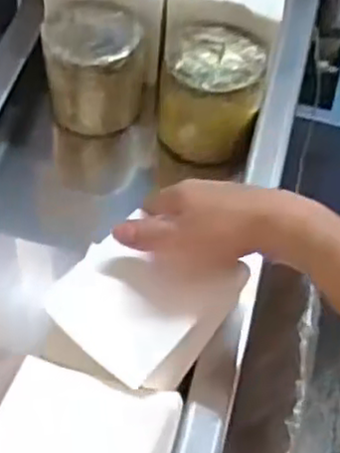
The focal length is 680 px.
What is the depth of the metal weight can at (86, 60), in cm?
69.4
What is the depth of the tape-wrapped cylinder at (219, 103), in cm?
66.7
